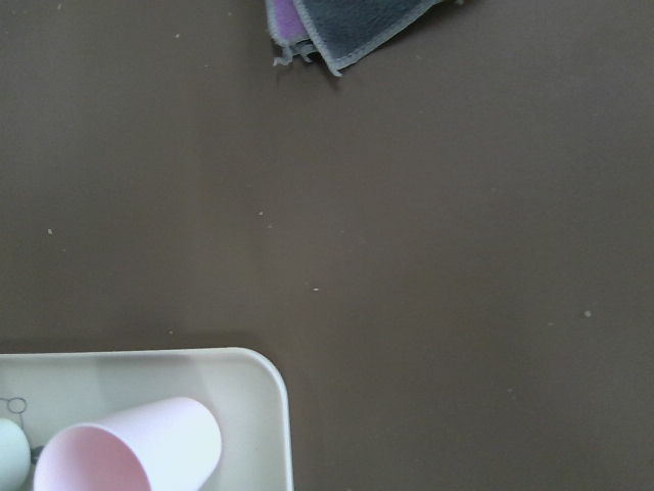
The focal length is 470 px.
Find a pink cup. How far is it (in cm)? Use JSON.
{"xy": [159, 445], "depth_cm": 25.5}
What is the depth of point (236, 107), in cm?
31.2
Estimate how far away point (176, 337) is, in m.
0.32
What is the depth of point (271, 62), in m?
0.30
